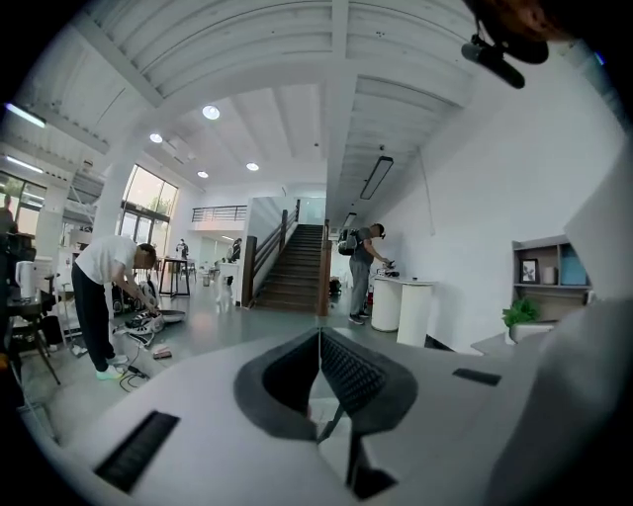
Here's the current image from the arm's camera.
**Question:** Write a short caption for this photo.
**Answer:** Two people are busy in a bright, high-ceilinged room with a staircase.

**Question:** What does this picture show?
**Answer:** It is a fisheye view of a large white room where one person bends over items near the floor on the left and another stands at a white counter, with part of the camera's own equipment in the foreground.

**Question:** Does the staircase at x=298, y=266 lie farther from the camera than the spot at x=381, y=171? (Y/N)
**Answer:** Y

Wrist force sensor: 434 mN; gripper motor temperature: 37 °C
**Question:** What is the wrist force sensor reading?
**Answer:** The wrist force sensor reads 434 mN.

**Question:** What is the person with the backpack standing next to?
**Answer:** The person with the backpack is standing next to a white counter with rounded sides.

